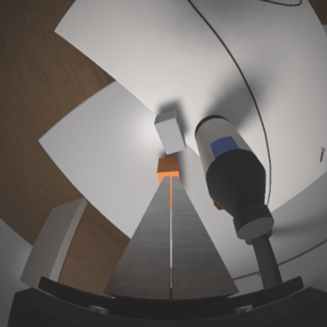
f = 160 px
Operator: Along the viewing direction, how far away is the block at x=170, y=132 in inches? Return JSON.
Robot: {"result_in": 7.6}
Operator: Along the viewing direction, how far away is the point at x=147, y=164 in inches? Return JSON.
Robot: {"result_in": 10.5}
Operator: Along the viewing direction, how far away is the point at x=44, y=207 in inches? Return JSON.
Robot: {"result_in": 59.6}
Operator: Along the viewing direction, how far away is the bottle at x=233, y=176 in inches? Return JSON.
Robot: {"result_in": 4.6}
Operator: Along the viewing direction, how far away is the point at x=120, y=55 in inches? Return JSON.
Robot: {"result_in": 6.6}
